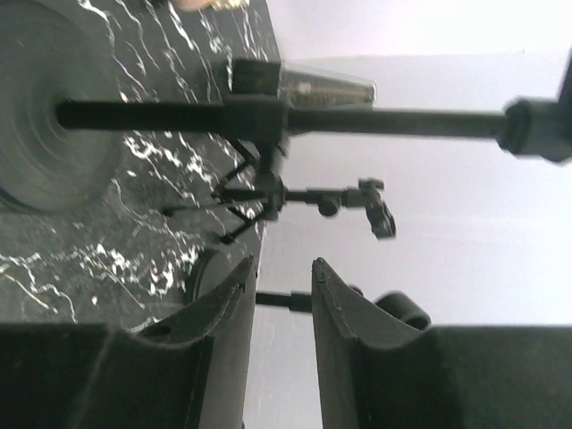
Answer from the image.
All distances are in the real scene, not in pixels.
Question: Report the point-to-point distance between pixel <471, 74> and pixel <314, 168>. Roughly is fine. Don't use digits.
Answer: three hundred ninety-four millimetres

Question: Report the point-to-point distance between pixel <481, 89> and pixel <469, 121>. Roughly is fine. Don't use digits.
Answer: seven hundred one millimetres

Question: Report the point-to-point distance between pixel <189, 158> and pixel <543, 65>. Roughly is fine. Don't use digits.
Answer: seven hundred sixty-eight millimetres

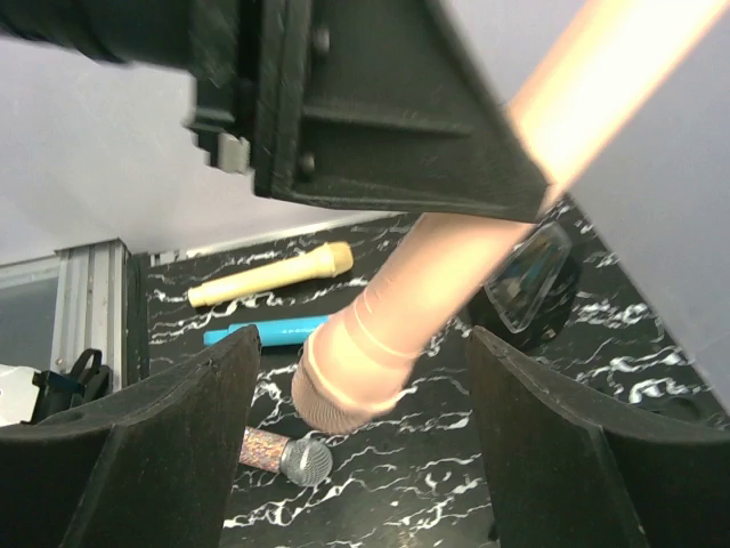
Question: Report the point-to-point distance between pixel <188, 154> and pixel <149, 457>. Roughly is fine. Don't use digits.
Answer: five hundred ninety-five millimetres

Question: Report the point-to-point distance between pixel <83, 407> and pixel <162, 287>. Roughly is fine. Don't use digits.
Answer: six hundred twenty-two millimetres

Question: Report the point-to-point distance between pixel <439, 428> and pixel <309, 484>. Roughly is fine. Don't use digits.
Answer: one hundred sixty-nine millimetres

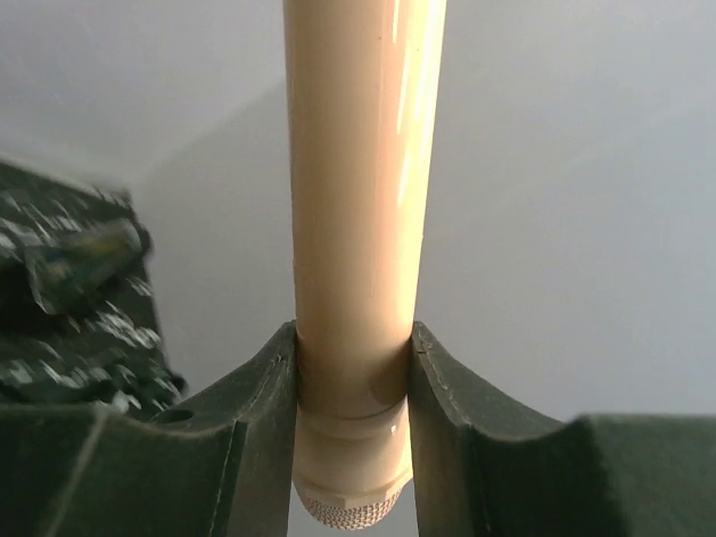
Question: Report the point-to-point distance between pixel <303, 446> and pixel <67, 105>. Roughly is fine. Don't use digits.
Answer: seven hundred fifty-four millimetres

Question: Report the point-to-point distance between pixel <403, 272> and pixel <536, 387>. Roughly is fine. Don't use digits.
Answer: five hundred thirteen millimetres

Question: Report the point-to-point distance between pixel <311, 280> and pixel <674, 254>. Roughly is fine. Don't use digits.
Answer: five hundred sixty-four millimetres

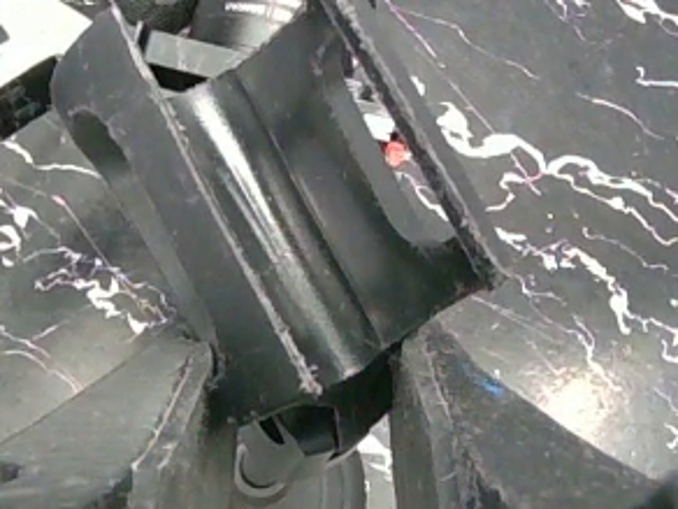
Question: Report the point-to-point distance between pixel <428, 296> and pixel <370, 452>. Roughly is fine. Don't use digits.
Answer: three hundred thirty-two millimetres

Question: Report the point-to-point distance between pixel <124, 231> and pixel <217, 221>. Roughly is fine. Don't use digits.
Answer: three hundred fifty-three millimetres

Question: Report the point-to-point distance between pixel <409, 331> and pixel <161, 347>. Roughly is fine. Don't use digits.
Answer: thirty-one millimetres

